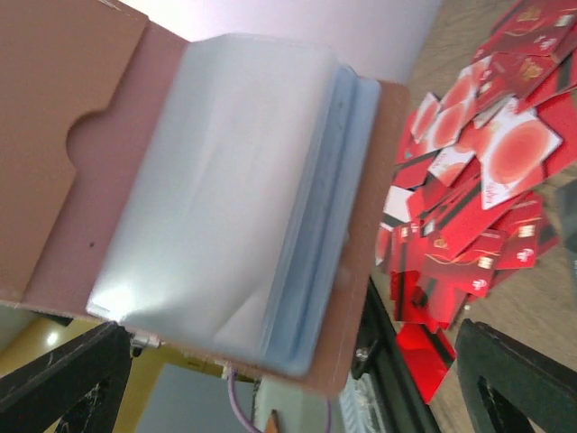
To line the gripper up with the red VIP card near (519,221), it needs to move 170 millimetres to the right.
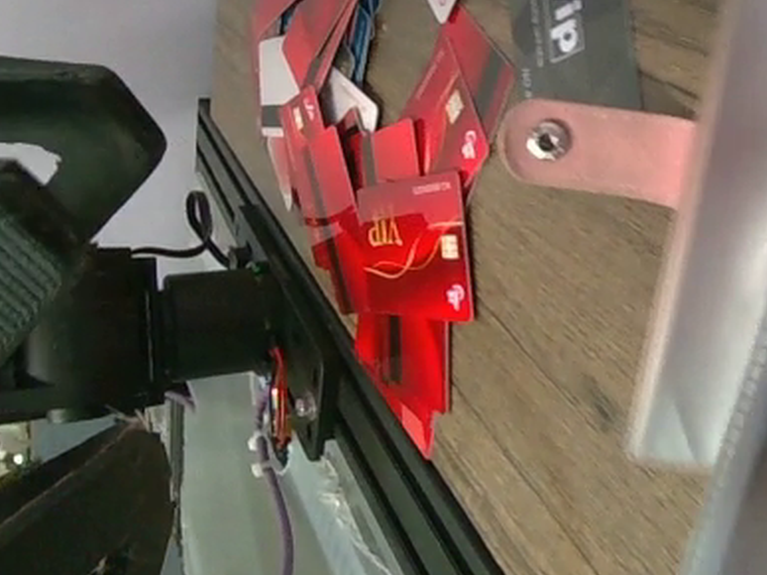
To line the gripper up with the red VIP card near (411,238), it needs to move 37 millimetres to the left.
